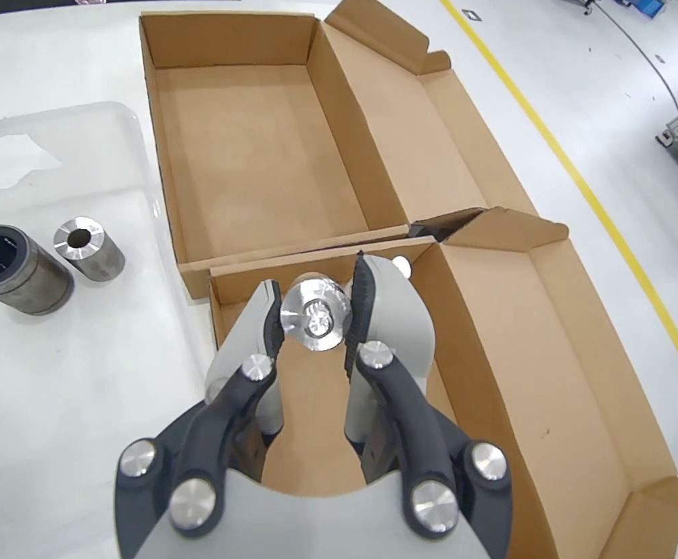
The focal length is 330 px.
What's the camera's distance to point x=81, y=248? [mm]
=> Its depth is about 252mm.
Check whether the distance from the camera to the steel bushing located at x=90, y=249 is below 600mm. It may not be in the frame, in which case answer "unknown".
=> Yes
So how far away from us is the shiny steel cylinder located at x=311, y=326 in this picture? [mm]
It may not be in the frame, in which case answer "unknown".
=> I'd estimate 114mm.
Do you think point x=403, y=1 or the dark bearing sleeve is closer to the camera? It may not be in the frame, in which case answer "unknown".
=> That would be the dark bearing sleeve.
